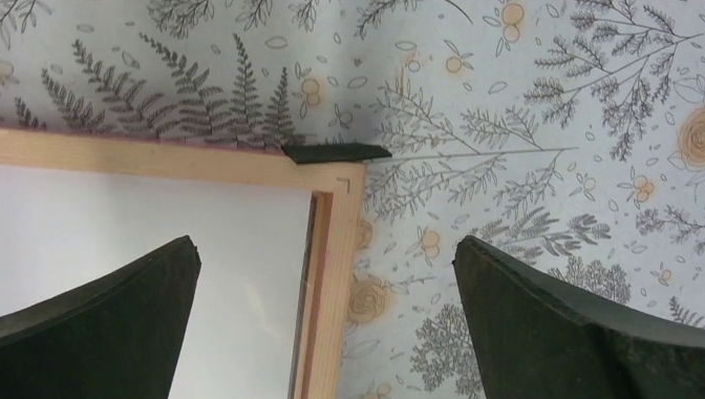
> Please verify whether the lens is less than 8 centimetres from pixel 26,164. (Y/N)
N
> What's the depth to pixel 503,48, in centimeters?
25.0 centimetres
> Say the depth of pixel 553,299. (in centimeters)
9.2 centimetres
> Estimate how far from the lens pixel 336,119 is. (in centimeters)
23.5 centimetres
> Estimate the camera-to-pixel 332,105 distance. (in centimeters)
23.3 centimetres
